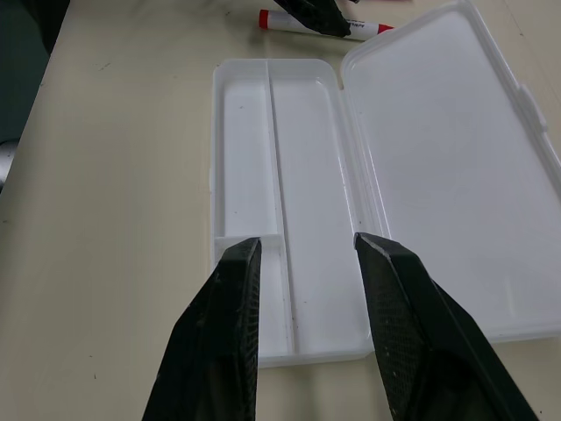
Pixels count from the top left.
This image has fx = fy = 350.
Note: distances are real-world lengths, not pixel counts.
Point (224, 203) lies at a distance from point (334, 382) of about 11.4 cm.
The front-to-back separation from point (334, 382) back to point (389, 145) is 3.7 cm.
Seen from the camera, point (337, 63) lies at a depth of 26.2 cm.
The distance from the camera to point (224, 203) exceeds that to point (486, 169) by 3.9 cm.
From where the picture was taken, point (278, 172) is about 21.7 cm away.
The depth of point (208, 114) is 23.5 cm.
